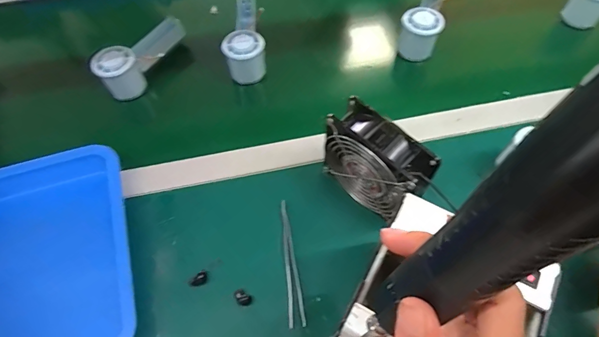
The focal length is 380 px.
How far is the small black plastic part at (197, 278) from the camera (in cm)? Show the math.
Edge pixels: (189, 285), (207, 273)
Actual size: about 2.5 cm
Apparent size = sqrt((207 - 189)^2 + (285 - 273)^2) = 22 px
Depth = focal length * actual size / apparent size = 380 * 2.5 / 22 = 43.2 cm
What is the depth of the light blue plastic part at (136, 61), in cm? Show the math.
Edge pixels: (91, 72), (184, 27)
Actual size: about 15.4 cm
Apparent size = sqrt((184 - 91)^2 + (72 - 27)^2) = 103 px
Depth = focal length * actual size / apparent size = 380 * 15.4 / 103 = 56.8 cm
